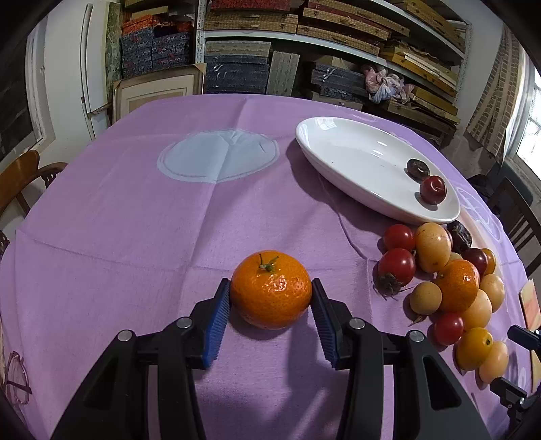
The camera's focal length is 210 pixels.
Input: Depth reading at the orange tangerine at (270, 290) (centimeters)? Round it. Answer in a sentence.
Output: The camera's distance to the orange tangerine at (270, 290) comes out to 10 cm.
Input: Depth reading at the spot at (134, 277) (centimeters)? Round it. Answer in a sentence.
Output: The camera's distance to the spot at (134, 277) comes out to 13 cm.
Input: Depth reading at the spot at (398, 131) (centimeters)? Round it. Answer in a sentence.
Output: The camera's distance to the spot at (398, 131) comes out to 51 cm.
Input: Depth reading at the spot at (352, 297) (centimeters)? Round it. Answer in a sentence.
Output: The camera's distance to the spot at (352, 297) comes out to 14 cm.
